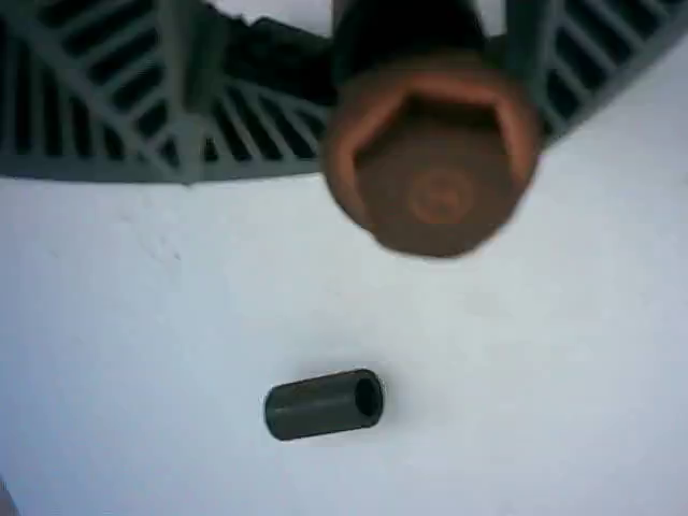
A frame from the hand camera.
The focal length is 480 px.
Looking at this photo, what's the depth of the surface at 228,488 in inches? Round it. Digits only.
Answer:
9
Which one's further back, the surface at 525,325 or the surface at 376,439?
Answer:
surface at 525,325
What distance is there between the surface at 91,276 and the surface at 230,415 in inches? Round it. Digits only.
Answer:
4
